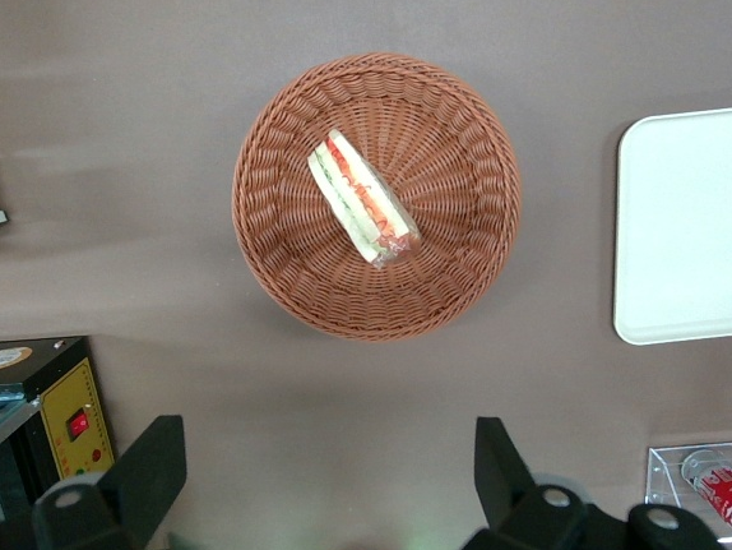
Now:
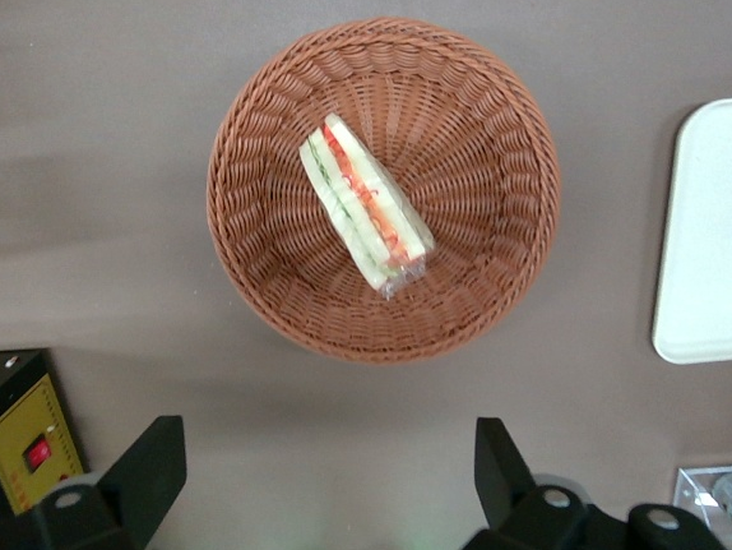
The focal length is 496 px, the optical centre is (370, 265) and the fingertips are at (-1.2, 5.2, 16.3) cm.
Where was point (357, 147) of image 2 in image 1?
[354, 153]
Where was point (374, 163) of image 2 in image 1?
[368, 166]
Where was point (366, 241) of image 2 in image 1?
[361, 224]
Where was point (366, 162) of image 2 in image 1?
[362, 165]
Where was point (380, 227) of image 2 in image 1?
[372, 213]
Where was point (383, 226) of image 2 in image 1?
[374, 212]
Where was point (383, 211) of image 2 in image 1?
[375, 200]
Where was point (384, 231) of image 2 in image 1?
[376, 216]
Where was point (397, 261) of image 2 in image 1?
[386, 238]
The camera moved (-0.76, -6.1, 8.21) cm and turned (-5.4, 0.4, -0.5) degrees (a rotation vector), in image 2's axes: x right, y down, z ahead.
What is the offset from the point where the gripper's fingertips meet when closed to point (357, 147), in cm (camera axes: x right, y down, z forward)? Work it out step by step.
In image 1: (354, 153)
Lens distortion: small
Without the rotation = (354, 153) rotated by (5.4, -0.4, 0.5) degrees = (351, 102)
Disparity in y = 102 - 147 = -45 px
Pixels from centre = 102 - 265 = -163 px
Depth = (focal length * move down - pixels from centre * move ahead) / disparity = (496 * (-6.1) - (-163) * 8.21) / (-45) = (-3025.6 - (-1338.23)) / (-45) = -1687.37 / (-45) = 37.5 cm
Right of the camera = (x - centre x) * depth / focal length = (357 - 370) * 37.5 / 496 = -1.0 cm
Down from the camera = (y - centre y) * depth / focal length = (147 - 265) * 37.5 / 496 = -8.9 cm
Offset = (right, down, depth) - fingertips = (-1.0, -8.9, 37.5) - (-1.2, 5.2, 16.3) = (0.2, -14.1, 21.2) cm
Between the fingers? no
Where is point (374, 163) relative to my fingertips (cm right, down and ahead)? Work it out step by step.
In image 1: (368, 166)
Lens distortion: small
Without the rotation = (368, 166) rotated by (5.4, -0.4, 0.5) degrees = (366, 116)
Disparity in y = 116 - 163 = -47 px
Pixels from centre = 116 - 265 = -149 px
Depth = (focal length * move down - pixels from centre * move ahead) / disparity = (496 * (-6.1) - (-149) * 8.21) / (-47) = (-3025.6 - (-1223.29)) / (-47) = -1802.31 / (-47) = 38.3 cm
Right of the camera = (x - centre x) * depth / focal length = (374 - 370) * 38.3 / 496 = 0.3 cm
Down from the camera = (y - centre y) * depth / focal length = (163 - 265) * 38.3 / 496 = -7.9 cm
Offset = (right, down, depth) - fingertips = (0.3, -7.9, 38.3) - (-1.2, 5.2, 16.3) = (1.5, -13.1, 22.0) cm
Between the fingers? no
